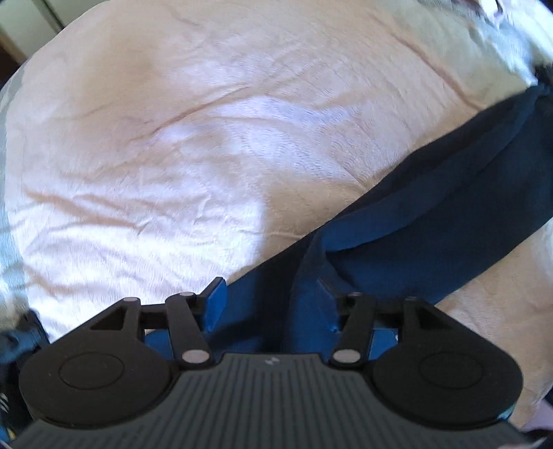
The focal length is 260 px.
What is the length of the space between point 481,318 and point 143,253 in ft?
1.37

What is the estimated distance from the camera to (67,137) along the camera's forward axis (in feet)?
1.02

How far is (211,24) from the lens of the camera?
0.37 meters

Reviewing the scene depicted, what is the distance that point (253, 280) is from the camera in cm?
25.5

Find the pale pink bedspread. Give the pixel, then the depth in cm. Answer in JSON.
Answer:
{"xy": [173, 145], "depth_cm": 30.1}

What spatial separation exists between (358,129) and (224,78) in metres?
0.20

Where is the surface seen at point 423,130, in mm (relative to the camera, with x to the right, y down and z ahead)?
(199, -128, 291)

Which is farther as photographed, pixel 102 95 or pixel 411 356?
pixel 102 95

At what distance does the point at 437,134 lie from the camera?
28.9 cm

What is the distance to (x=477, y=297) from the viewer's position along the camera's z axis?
23.1cm

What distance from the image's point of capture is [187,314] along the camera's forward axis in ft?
0.27

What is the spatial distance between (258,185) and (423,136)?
23.0cm

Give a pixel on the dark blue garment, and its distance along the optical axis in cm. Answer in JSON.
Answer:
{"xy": [431, 221], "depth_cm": 24.9}

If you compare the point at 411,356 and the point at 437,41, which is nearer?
the point at 411,356

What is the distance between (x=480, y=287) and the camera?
0.767 feet

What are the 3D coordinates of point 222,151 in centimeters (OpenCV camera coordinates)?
(-6.5, -8.7, 29.5)

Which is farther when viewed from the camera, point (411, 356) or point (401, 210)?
point (401, 210)

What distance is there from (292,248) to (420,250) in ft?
0.45

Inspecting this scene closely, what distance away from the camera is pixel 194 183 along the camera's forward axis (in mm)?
286
